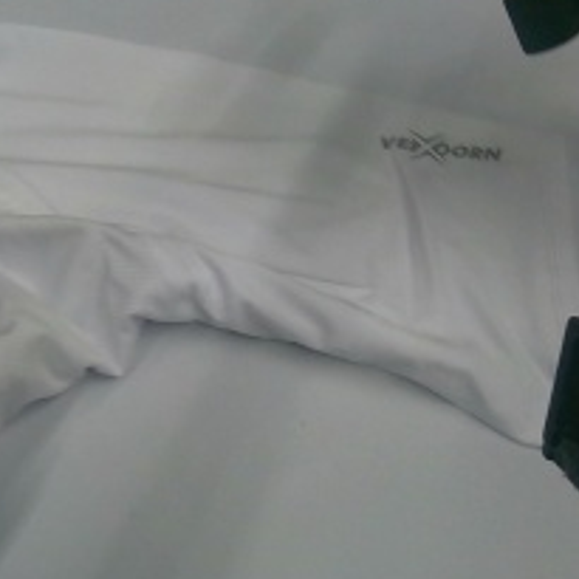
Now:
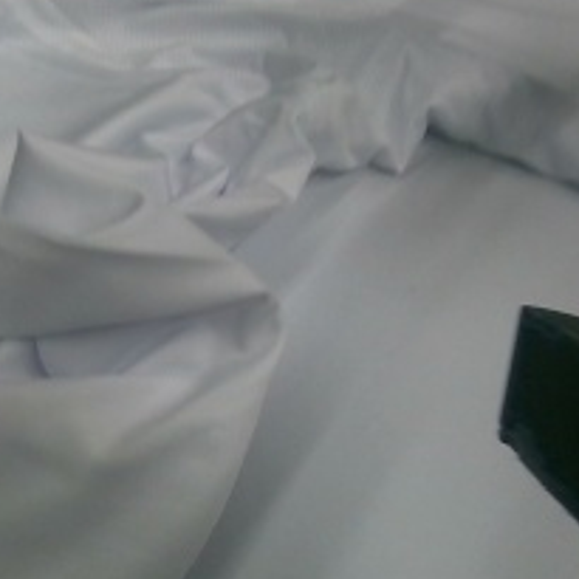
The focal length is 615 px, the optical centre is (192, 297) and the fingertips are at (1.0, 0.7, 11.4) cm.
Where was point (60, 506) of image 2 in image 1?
out of view
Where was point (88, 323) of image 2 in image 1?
out of view
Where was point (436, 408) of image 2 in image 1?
out of view
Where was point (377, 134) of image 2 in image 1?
[88, 348]
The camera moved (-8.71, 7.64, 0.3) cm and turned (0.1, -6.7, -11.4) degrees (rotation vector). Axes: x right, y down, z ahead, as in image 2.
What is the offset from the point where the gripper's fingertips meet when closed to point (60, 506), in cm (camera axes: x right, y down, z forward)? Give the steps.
In image 1: out of view, so can't triangulate
Depth by eye ≈ 15.4 cm
Right of the camera = (x − centre x) × depth / focal length = (60 − 192) × 15.4 / 615 = -3.3 cm
Down from the camera = (y − centre y) × depth / focal length = (506 − 297) × 15.4 / 615 = 5.2 cm
Offset = (right, down, depth) − fingertips = (-3.3, 5.2, 15.4) − (1.0, 0.7, 11.4) = (-4.3, 4.5, 4.0) cm
Between the fingers? no
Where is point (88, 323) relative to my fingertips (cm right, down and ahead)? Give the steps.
In image 1: out of view, so can't triangulate
Depth by eye ≈ 17.5 cm
Right of the camera = (x − centre x) × depth / focal length = (88 − 192) × 17.5 / 615 = -3.0 cm
Down from the camera = (y − centre y) × depth / focal length = (323 − 297) × 17.5 / 615 = 0.7 cm
Offset = (right, down, depth) − fingertips = (-3.0, 0.7, 17.5) − (1.0, 0.7, 11.4) = (-4.0, 0.0, 6.1) cm
Between the fingers? no
